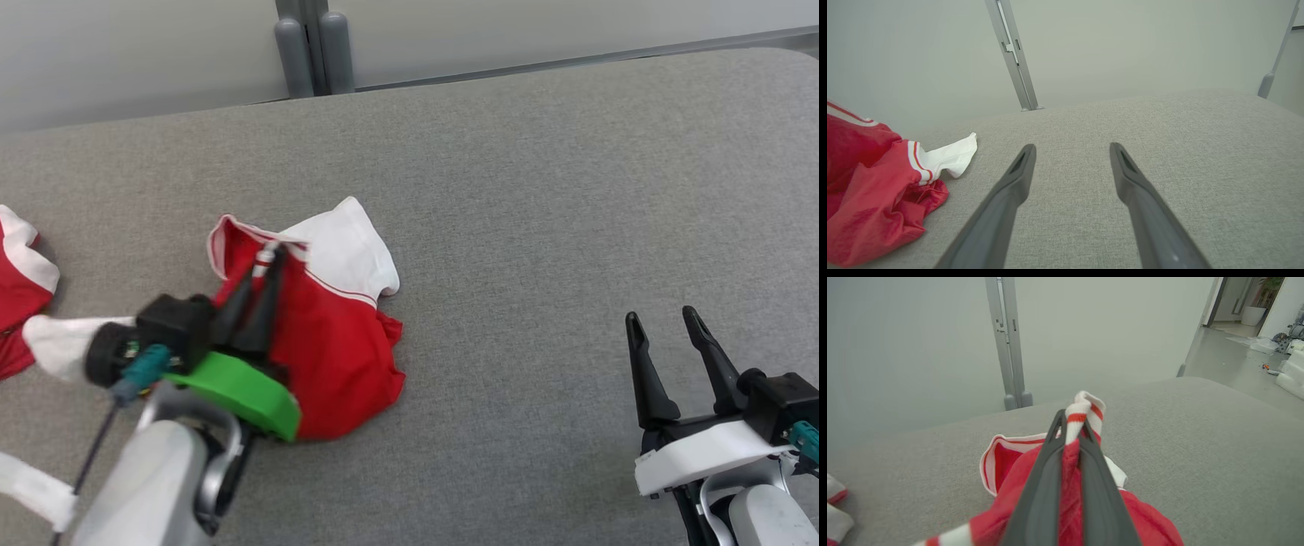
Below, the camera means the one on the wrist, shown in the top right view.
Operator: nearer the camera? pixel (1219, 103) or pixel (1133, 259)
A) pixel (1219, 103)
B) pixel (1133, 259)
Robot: B) pixel (1133, 259)
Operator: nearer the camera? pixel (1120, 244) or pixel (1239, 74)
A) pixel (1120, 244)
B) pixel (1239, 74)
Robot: A) pixel (1120, 244)
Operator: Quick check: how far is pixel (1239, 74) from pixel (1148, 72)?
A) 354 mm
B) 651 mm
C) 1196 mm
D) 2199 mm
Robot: A) 354 mm
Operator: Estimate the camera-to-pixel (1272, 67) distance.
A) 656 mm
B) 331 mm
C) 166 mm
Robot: A) 656 mm
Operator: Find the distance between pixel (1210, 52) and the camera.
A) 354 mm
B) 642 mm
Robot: B) 642 mm
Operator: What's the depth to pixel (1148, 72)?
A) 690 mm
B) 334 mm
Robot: A) 690 mm
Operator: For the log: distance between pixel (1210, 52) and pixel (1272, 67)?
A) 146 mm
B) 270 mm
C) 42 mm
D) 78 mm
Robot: B) 270 mm
